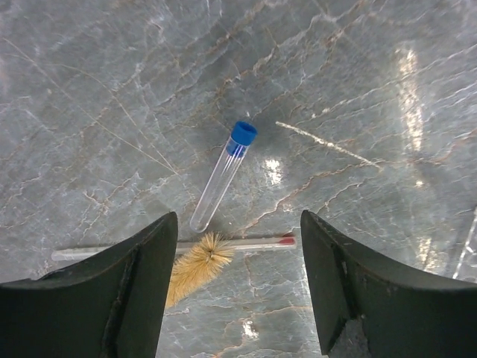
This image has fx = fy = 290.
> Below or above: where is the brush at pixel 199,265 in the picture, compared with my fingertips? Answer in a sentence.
The brush at pixel 199,265 appears below the fingertips in the picture.
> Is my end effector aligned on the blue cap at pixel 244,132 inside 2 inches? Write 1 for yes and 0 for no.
1
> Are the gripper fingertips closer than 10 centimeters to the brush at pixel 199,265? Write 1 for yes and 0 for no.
1
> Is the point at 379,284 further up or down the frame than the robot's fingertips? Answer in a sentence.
In the frame, the point at 379,284 appears further down.
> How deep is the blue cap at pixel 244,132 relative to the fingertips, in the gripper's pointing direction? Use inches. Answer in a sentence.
The forward offset of the blue cap at pixel 244,132 from the gripper's fingertips along the gripper's pointing direction is 1.7 inches.
